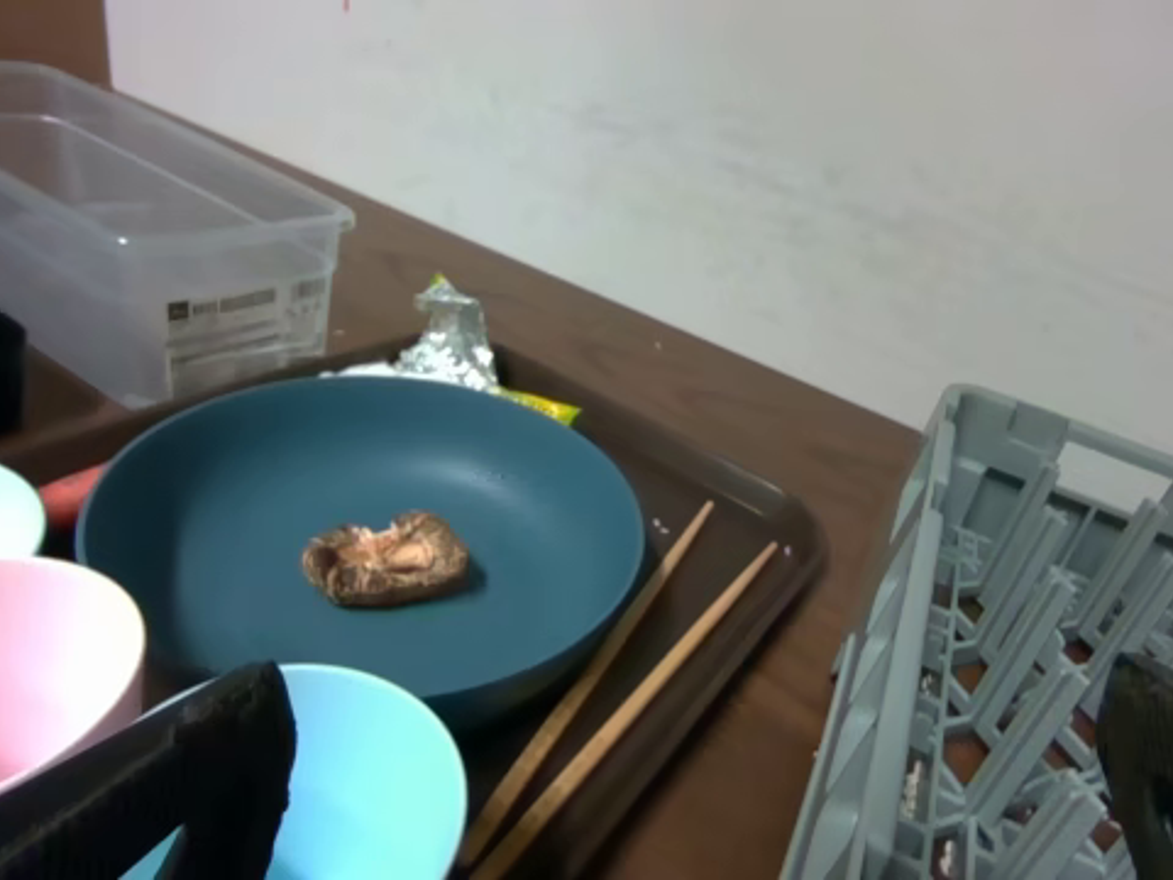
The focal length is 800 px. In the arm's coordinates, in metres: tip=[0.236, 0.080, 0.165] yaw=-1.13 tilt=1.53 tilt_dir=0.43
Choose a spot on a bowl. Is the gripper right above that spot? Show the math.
Bowl: at (32, 627)
Going straight down, the gripper lands: below the picture
Gap right in the picture ~ -0.150 m
Gap up in the picture ~ 0.084 m
Picture right, in the arm's axes = (cos(yaw), sin(yaw)) = (cos(-1.13), sin(-1.13)) = (0.427, -0.904)
Picture up, in the arm's axes = (-sin(yaw), cos(yaw)) = (0.904, 0.427)
Move = gap right * picture right + gap up * picture up = -0.150 * (0.427, -0.904) + 0.084 * (0.904, 0.427) = (0.012, 0.171) m
Target = tip + move = (0.236, 0.080) + (0.012, 0.171) = (0.248, 0.251) m
Distance to move = sqrt(0.012**2 + 0.171**2) = 0.171 m
Lined up (within 0.02 m)? 0.171 >= 0.02, so no
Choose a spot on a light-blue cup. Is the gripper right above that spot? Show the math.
Light-blue cup: at (375, 817)
Going straight down, the gripper lands: below the picture
Gap right in the picture ~ -0.055 m
Gap up in the picture ~ 0.057 m
Picture right, in the arm's axes = (cos(yaw), sin(yaw)) = (cos(-1.13), sin(-1.13)) = (0.427, -0.904)
Picture up, in the arm's axes = (-sin(yaw), cos(yaw)) = (0.904, 0.427)
Move = gap right * picture right + gap up * picture up = -0.055 * (0.427, -0.904) + 0.057 * (0.904, 0.427) = (0.028, 0.074) m
Target = tip + move = (0.236, 0.080) + (0.028, 0.074) = (0.264, 0.154) m
Distance to move = sqrt(0.028**2 + 0.074**2) = 0.079 m
Lined up (within 0.02 m)? 0.079 >= 0.02, so no
